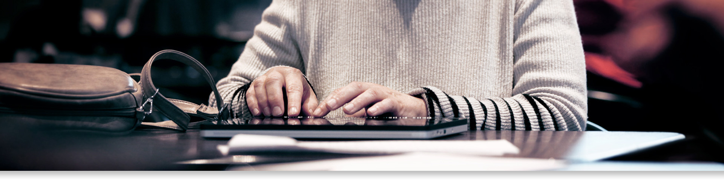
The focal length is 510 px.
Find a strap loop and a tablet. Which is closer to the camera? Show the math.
Strap loop: pixel (168, 104), depth ≈ 63.5 cm
Tablet: pixel (336, 128), depth ≈ 54.1 cm
Compare the depths: 54.1 < 63.5
Closer to the camera: tablet
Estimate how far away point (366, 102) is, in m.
0.766
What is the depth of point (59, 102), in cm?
54.9
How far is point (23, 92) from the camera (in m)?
0.538
